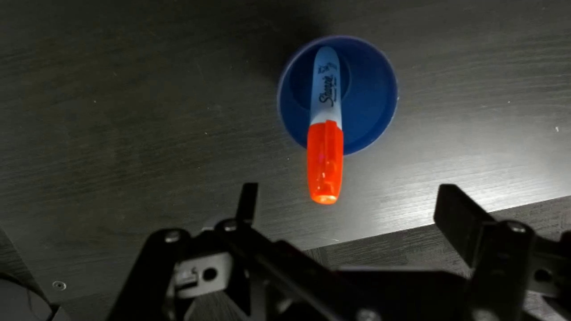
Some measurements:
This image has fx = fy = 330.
[request] Calculate the distance from the blue cup near x=368, y=107 to the floor near x=392, y=250.
A: 1.18 m B: 0.55 m
[reply] A
[request] What's the z-distance of the black table near x=147, y=133 from the camera?
A: 0.51 m B: 0.28 m
[reply] B
[request] Is the blue cup near x=368, y=107 more distant from the camera than 0.17 m?
A: Yes B: No
[reply] A
[request] Between the black table near x=147, y=133 and the spot at pixel x=237, y=49, how far is it?
A: 0.05 m B: 0.11 m
[reply] B
[request] Can you tell if the floor near x=392, y=250 is more than 0.9 m away from the camera?
A: No B: Yes
[reply] B
[request] Along the viewing direction, how far away is the spot at pixel x=327, y=113?
A: 0.21 m B: 0.10 m C: 0.44 m
[reply] A
[request] How much is the distance from the spot at pixel x=52, y=162 to the spot at pixel x=82, y=55?
A: 0.05 m B: 0.10 m
[reply] B
